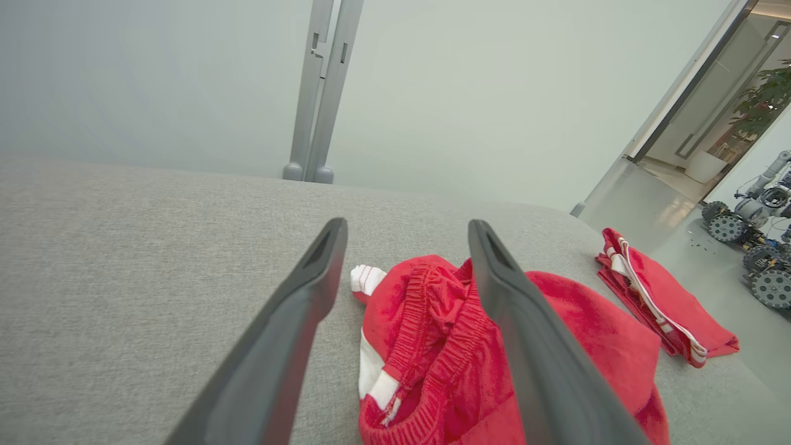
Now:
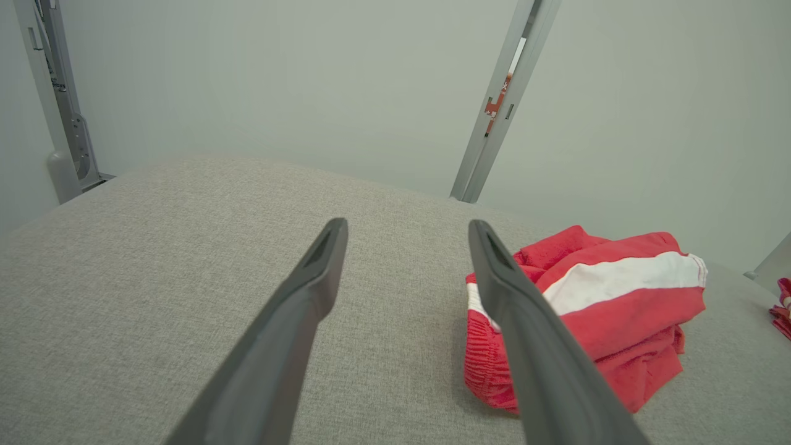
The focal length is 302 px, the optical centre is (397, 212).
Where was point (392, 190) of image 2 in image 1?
[147, 179]
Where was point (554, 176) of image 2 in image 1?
[406, 128]
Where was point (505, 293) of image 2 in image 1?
on the gripper
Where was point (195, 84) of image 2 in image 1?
out of view
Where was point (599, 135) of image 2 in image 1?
[446, 79]
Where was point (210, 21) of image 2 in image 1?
out of view
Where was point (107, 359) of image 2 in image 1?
out of view
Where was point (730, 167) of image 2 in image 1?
[565, 109]
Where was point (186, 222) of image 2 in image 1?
out of view
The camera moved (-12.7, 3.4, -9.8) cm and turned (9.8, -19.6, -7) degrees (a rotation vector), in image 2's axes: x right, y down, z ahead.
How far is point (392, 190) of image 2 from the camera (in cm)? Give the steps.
Match in image 1: (147, 179)
Lens distortion: too large to triangulate
Depth ~ 46.2 cm
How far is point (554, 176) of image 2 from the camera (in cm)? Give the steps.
Match in image 1: (406, 128)
Lens distortion: small
Without the rotation = (406, 128) rotated by (-9.8, 19.6, 7) degrees = (520, 186)
Parallax in x = 520 - 554 = -34 px
Pixels from centre = 520 - 397 = 123 px
Depth = (focal length * move right - pixels from centre * move ahead) / parallax = (302 * (-12.7) - 123 * (-9.8)) / (-34) = (-3835.4 - (-1205.4)) / (-34) = -2630 / (-34) = 77.4 cm
